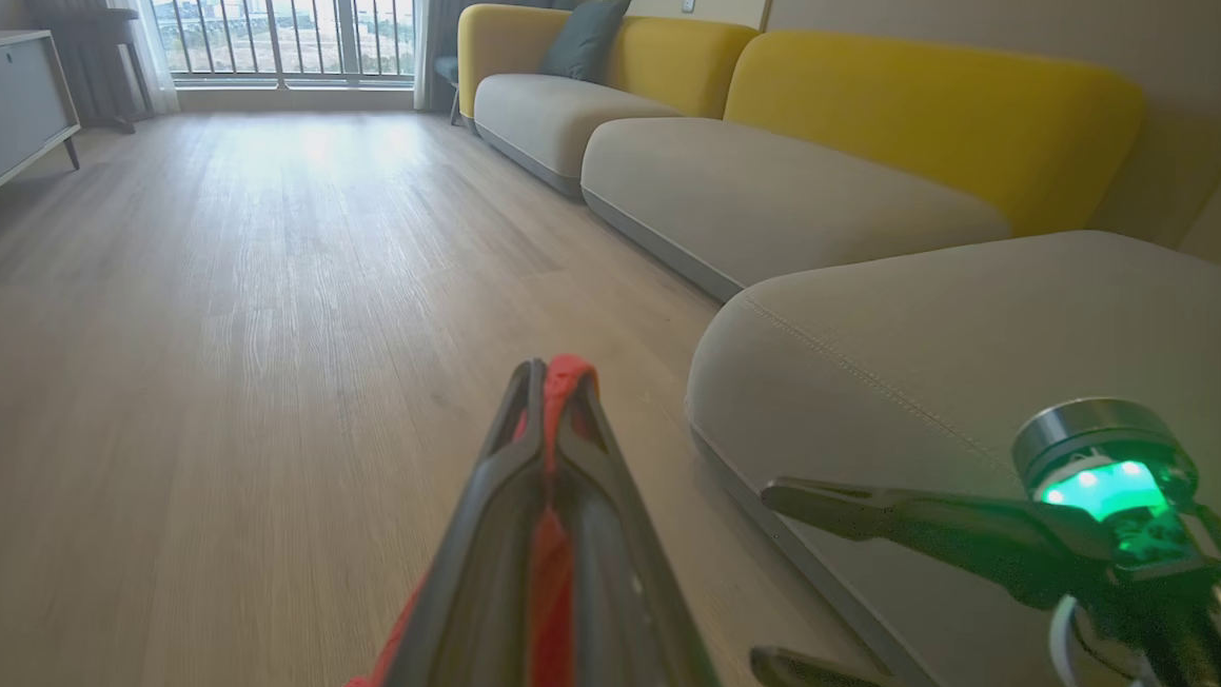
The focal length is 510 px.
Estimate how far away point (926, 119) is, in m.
1.34
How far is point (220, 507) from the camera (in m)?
0.73
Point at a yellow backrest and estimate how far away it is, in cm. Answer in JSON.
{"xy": [1011, 125], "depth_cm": 117.8}
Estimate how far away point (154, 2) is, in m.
2.82
